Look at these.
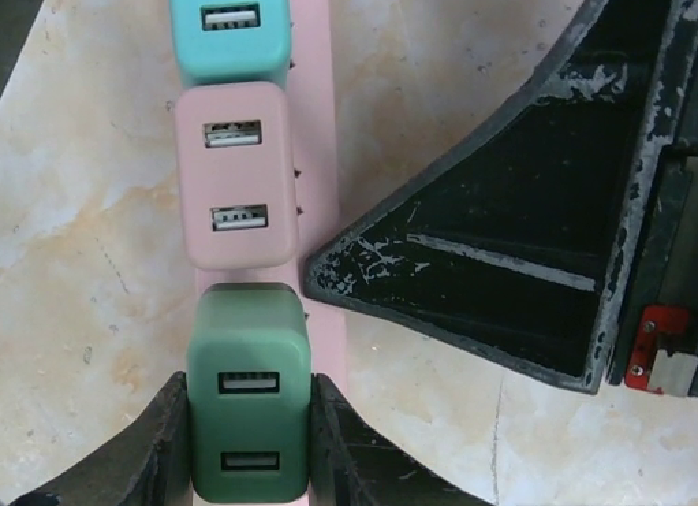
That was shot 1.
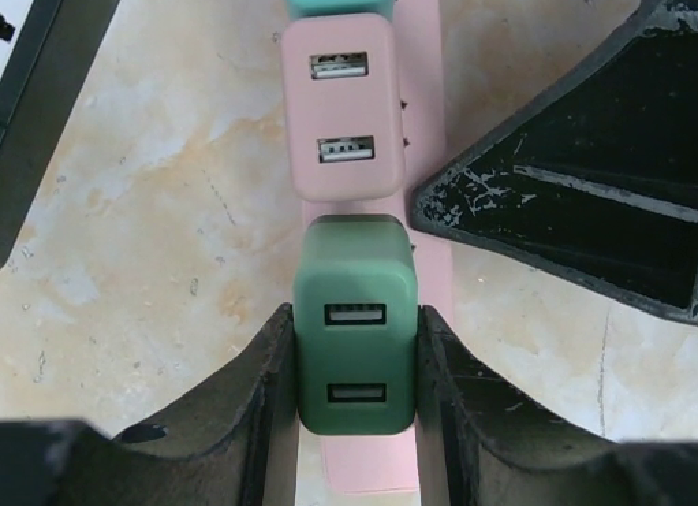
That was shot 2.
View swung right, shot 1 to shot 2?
no

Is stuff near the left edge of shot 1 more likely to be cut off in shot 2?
no

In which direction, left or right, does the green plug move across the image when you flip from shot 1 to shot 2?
right

